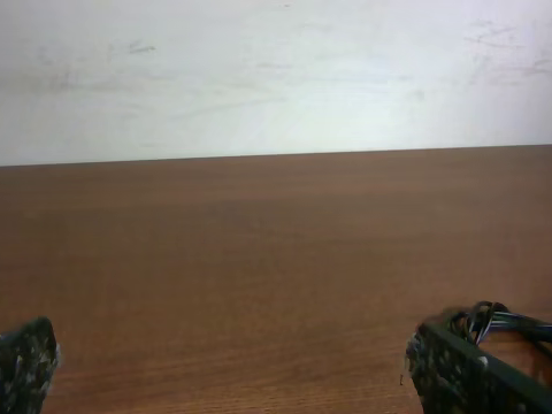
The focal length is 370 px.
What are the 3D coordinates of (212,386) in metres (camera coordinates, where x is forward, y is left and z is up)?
(0.264, 0.046, -0.130)

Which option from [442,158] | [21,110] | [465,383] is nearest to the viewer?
[465,383]

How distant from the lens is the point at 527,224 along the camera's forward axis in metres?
0.494

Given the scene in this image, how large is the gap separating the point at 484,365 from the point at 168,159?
23.00 inches

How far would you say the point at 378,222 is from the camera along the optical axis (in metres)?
0.475

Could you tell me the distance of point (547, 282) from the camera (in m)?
0.397

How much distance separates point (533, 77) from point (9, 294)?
0.834 m

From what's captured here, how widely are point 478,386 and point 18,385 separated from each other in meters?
0.094

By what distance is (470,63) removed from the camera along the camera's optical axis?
644 mm

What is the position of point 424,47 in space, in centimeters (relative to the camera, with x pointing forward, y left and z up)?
(61.3, -23.4, 25.3)

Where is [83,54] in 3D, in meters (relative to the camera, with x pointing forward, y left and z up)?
(0.504, 0.273, 0.217)

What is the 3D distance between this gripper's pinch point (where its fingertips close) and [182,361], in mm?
214

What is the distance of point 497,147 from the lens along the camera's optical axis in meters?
0.729

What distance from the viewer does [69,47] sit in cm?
49.5

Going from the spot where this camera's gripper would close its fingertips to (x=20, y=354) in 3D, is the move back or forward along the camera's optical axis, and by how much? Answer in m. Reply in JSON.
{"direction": "back", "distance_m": 0.021}

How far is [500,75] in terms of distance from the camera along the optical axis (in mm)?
666

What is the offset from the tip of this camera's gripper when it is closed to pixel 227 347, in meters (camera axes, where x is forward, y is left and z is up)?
(0.200, 0.029, -0.079)

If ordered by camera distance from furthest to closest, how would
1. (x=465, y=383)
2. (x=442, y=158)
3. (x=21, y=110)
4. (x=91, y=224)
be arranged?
(x=442, y=158) > (x=21, y=110) > (x=91, y=224) > (x=465, y=383)

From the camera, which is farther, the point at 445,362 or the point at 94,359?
the point at 94,359

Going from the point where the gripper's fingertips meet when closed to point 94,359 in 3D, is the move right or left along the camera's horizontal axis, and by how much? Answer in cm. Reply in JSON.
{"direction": "left", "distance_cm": 12.9}

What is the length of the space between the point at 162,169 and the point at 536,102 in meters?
0.668

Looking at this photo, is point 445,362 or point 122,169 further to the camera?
point 122,169

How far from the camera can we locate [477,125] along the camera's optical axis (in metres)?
0.706

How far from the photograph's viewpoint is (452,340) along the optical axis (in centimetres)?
8.5

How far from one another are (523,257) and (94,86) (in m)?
0.593

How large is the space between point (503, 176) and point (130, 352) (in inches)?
23.51

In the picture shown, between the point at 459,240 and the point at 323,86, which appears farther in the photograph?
the point at 323,86
